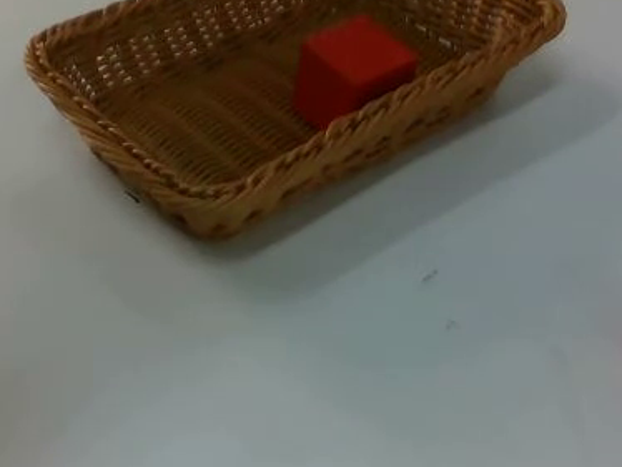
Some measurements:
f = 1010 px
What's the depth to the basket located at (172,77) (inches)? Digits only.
26
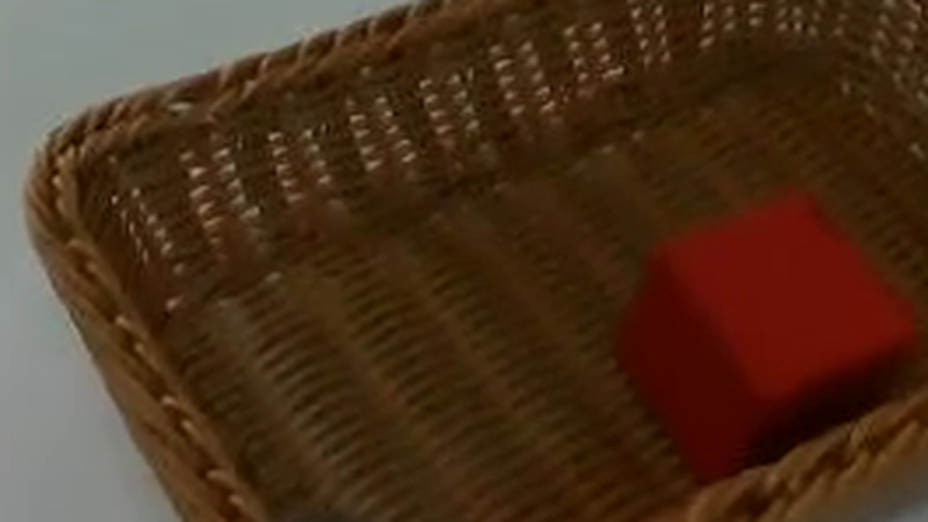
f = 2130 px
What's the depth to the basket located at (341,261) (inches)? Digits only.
24
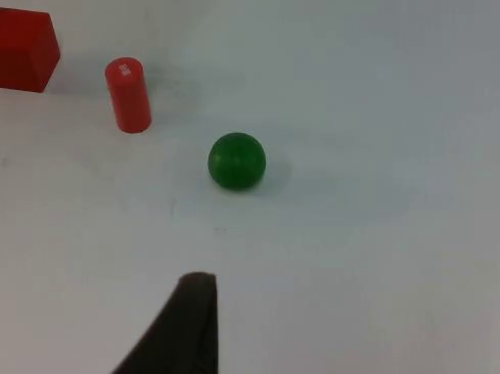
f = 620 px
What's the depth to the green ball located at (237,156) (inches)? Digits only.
18
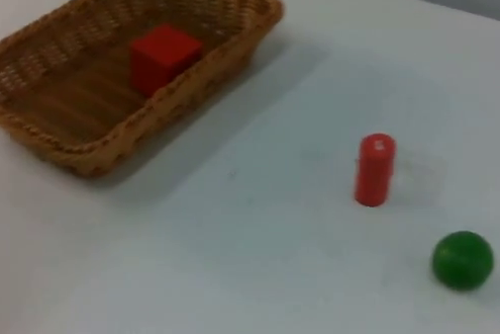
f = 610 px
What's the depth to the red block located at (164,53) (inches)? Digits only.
22
